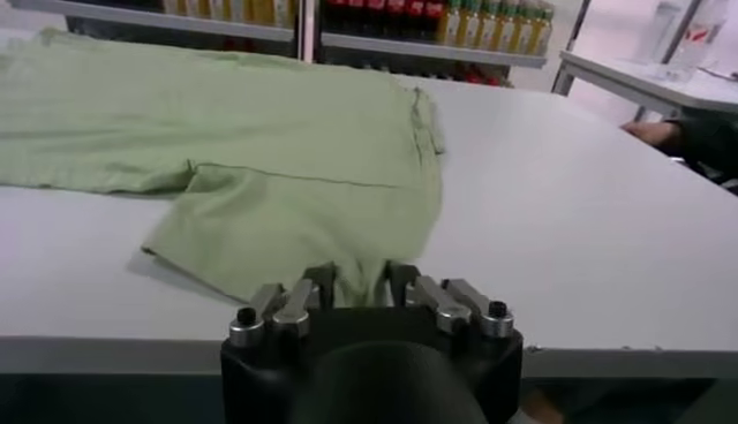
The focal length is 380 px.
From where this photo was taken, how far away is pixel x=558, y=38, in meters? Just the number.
1.462

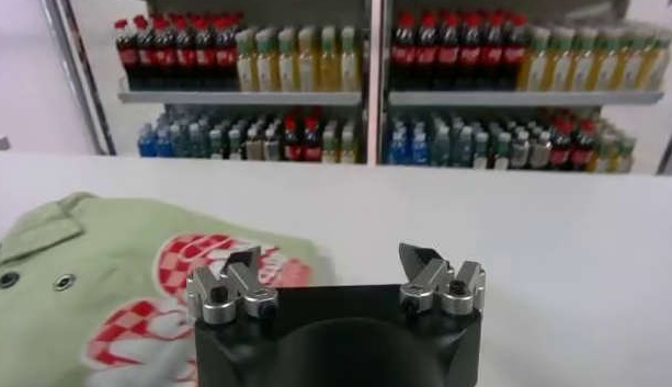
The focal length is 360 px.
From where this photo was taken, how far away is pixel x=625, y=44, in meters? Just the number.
1.119

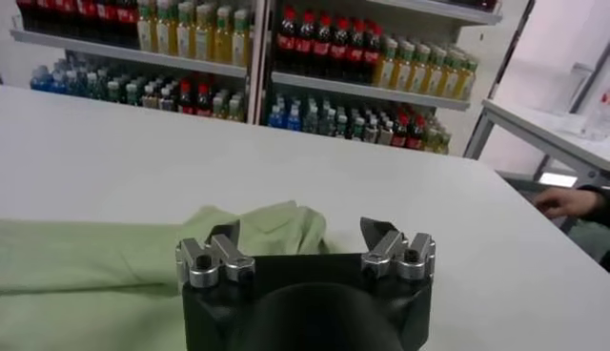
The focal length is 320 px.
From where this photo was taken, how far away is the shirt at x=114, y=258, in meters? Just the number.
0.260

